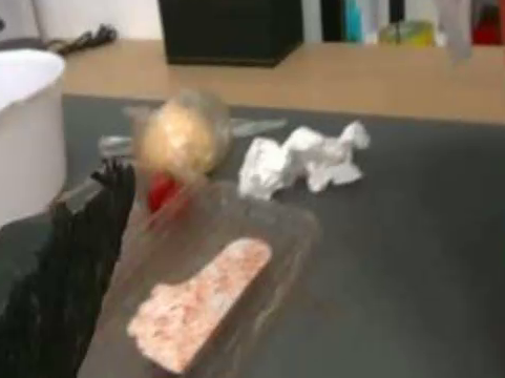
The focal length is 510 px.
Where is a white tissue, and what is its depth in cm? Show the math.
Pixel: (317, 158)
Endpoints: (240, 168), (352, 154)
Size in pixels = √((352 - 240)² + (168 - 154)²) = 113 px
Actual size ≈ 10.8 cm
Depth = focal length × actual size / size in pixels = 510 × 10.8 / 113 = 48.7 cm
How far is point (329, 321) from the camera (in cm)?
33.7
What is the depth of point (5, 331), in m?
0.08
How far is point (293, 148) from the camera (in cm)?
46.0
